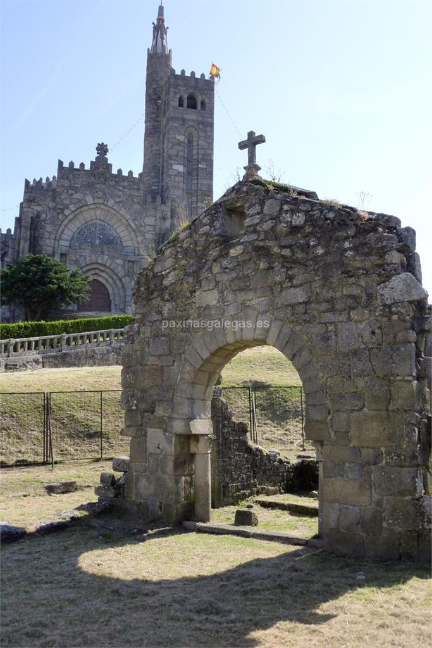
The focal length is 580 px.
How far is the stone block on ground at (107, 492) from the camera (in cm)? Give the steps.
Endpoints: (94, 491), (117, 492)
True size ≈ 33.5 cm
Apparent size = √((117 − 94)² + (492 − 491)²) = 23 px
Depth = focal length × true size / apparent size = 580 × 33.5 / 23 = 844.8 cm
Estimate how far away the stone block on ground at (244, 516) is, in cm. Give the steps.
Endpoints: (234, 519), (258, 519)
True size ≈ 31.3 cm
Apparent size = 258 − 234 = 24 px
Depth = focal length × true size / apparent size = 580 × 31.3 / 24 = 756.4 cm
